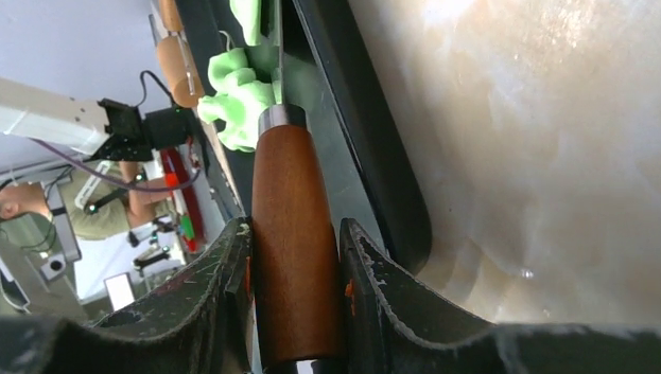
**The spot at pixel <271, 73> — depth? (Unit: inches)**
Roughly 10.9 in.

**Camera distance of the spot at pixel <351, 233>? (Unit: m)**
The spot at pixel <351, 233> sits about 0.125 m away.

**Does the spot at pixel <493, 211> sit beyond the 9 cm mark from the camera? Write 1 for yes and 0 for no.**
1

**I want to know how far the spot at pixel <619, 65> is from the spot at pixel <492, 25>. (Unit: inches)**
Around 1.3 in, point to point.

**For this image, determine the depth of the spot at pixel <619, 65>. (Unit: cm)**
Looks like 8.5 cm.

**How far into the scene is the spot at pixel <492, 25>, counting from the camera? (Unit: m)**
Its depth is about 0.109 m.

